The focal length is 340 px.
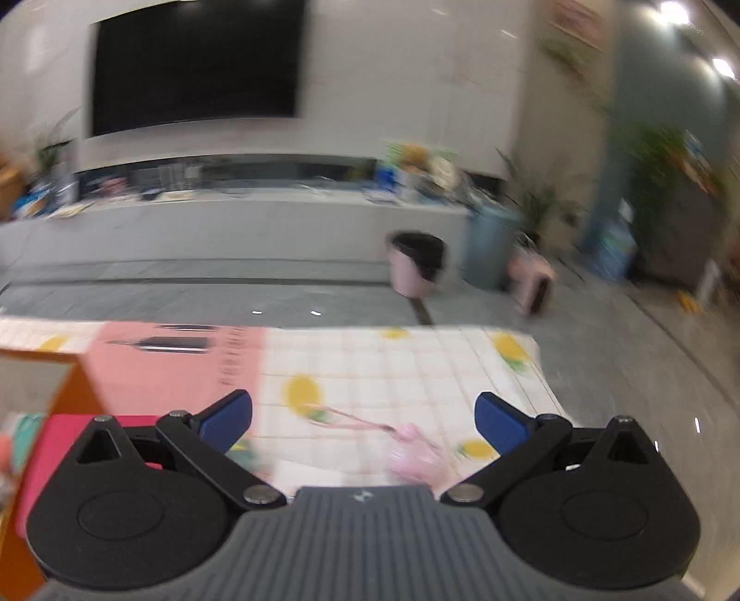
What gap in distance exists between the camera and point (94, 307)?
3.819ft

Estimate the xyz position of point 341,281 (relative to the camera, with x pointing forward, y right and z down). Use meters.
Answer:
(1.528, -0.104, -0.132)

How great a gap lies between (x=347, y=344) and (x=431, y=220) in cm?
128.2

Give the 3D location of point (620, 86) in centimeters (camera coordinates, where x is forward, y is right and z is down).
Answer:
(147.9, 173.9, -153.5)

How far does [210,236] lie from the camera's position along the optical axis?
1517 mm

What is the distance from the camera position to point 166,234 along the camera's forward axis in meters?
1.467

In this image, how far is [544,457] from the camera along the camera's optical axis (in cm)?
6.6

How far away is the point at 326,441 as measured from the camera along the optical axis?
0.359m

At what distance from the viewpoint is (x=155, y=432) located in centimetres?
7.9

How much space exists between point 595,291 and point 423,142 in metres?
1.358

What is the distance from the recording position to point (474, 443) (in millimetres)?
369

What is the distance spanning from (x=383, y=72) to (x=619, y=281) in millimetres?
2096

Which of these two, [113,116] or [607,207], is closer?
[113,116]

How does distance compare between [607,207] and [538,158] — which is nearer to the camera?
[538,158]

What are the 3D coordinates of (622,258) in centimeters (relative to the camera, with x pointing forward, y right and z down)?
(191.3, 179.7, -37.4)

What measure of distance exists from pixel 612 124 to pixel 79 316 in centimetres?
319.9

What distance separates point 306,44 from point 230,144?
2.071 ft

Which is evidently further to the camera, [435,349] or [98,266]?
[98,266]

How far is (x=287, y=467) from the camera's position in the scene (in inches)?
12.60

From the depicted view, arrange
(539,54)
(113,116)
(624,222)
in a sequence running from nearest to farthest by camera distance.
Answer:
1. (113,116)
2. (539,54)
3. (624,222)

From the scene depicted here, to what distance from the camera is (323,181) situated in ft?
5.644

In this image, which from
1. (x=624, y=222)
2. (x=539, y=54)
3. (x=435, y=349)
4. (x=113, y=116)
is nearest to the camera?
(x=435, y=349)

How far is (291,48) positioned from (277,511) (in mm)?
1733
